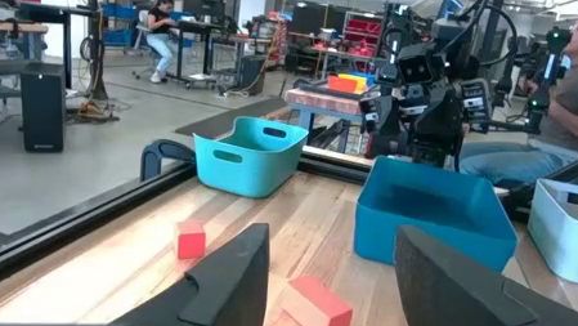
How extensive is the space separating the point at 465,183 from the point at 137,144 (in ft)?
10.795

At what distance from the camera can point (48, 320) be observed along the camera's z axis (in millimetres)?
335

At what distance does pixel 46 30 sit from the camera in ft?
11.660

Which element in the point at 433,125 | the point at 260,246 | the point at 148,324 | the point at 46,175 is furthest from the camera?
the point at 46,175

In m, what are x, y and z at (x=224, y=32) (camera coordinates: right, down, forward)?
(-0.731, -1.484, 4.819)

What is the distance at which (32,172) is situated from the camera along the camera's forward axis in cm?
274.8

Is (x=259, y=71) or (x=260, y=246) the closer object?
(x=260, y=246)

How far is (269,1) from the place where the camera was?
4.771m

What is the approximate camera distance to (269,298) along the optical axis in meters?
0.400

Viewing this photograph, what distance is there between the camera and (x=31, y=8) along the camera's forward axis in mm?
3560

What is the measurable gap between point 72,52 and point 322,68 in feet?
8.905

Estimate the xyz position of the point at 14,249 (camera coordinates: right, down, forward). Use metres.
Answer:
(-0.261, 0.082, 0.400)

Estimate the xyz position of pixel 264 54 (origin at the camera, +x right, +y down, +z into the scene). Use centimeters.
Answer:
(-26.9, -120.5, 469.7)

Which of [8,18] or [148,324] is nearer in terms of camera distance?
[148,324]

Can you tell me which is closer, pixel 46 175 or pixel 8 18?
pixel 46 175

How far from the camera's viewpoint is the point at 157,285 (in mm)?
396

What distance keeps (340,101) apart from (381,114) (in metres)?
0.952

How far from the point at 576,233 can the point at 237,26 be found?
15.644ft

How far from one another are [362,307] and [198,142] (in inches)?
13.44

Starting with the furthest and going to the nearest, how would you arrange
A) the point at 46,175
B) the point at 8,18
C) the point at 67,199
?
the point at 8,18 → the point at 46,175 → the point at 67,199

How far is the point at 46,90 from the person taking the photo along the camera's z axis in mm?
3038

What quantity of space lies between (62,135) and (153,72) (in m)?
2.265

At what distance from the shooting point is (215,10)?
15.683 feet
